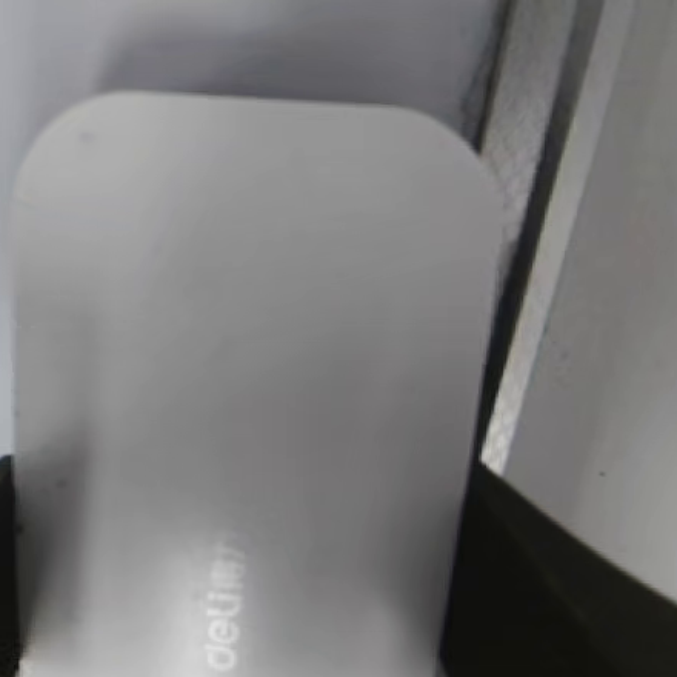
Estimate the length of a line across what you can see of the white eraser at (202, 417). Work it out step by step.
Physical size ≈ 5.9 cm
Opposite edges: (15, 413), (474, 424)
Size in the image = sqrt((474 - 15)^2 + (424 - 413)^2) = 459 px
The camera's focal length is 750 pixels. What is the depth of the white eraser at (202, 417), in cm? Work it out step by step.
Depth = focal length * physical size / size in the image = 750 * 5.9 / 459 = 9.6 cm
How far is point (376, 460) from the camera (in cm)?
9.7
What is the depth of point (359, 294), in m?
0.09
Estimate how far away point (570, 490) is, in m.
0.15
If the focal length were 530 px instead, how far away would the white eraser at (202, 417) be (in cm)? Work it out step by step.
Depth = focal length * physical size / size in the image = 530 * 5.9 / 459 = 6.8 cm
